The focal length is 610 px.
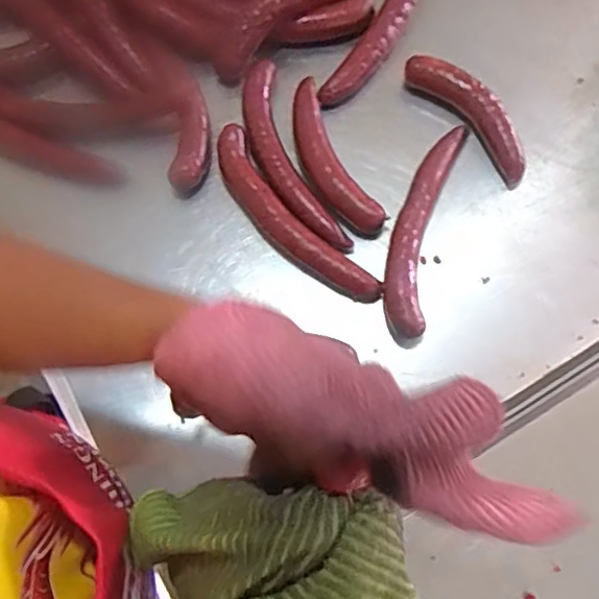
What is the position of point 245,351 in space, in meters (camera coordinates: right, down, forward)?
(-0.033, 0.032, 0.380)

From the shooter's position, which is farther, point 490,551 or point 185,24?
point 185,24

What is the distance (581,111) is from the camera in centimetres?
83.7

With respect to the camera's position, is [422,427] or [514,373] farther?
[514,373]

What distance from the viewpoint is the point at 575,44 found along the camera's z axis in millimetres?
862

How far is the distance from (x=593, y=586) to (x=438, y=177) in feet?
1.62

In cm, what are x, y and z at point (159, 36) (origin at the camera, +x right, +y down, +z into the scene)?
(-18.5, -34.8, 80.4)

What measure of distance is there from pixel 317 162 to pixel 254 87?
0.14m

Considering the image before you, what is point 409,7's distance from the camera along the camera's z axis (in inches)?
33.43

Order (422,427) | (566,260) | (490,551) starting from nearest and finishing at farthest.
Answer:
(422,427) → (490,551) → (566,260)

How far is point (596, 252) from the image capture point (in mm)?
770

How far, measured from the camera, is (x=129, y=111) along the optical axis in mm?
814

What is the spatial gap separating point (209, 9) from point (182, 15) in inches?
1.44

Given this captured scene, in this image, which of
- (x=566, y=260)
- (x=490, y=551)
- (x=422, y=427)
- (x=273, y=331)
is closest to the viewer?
(x=422, y=427)

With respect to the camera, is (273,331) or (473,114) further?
(473,114)

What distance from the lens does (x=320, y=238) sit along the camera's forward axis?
75.4 centimetres

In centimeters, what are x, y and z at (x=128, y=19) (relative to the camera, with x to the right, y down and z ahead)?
(-22.2, -36.5, 79.4)

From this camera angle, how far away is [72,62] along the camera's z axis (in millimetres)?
807

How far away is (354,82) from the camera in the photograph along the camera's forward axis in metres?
0.82

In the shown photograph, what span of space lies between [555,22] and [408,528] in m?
0.73

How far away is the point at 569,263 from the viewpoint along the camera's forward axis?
2.516 ft

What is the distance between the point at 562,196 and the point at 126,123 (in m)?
0.58

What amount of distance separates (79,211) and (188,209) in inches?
5.78
